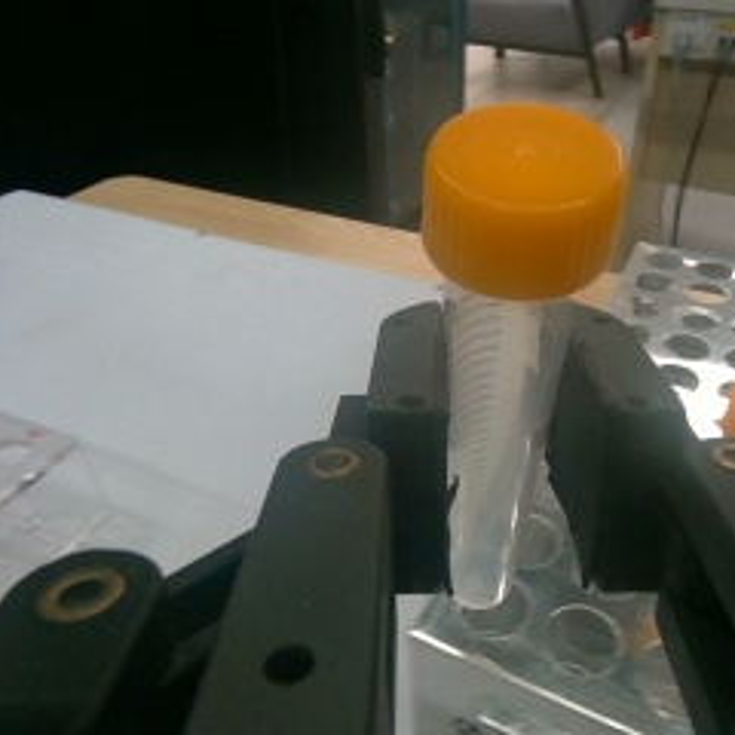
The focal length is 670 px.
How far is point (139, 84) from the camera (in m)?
1.29
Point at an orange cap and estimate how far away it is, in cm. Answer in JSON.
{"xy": [525, 173], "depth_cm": 6.0}
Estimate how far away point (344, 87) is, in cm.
143.9
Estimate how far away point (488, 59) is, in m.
3.83
